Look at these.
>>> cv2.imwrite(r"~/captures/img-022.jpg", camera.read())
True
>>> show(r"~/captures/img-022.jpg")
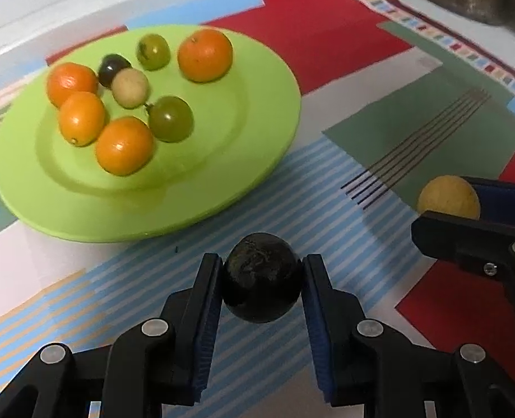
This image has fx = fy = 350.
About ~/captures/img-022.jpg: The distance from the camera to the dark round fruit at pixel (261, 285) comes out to 10.8 cm.
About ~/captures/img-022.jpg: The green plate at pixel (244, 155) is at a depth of 19.1 cm.
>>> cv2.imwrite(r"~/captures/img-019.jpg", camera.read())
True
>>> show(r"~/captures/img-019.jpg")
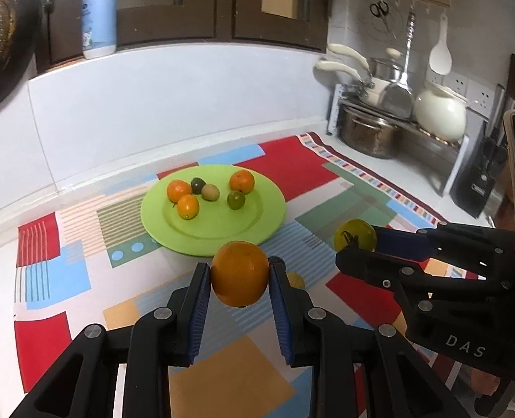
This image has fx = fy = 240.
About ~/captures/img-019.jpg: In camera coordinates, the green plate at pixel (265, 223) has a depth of 32.8 cm.
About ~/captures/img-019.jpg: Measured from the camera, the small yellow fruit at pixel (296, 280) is 24.8 cm away.
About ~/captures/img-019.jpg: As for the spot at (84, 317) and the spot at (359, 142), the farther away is the spot at (359, 142).
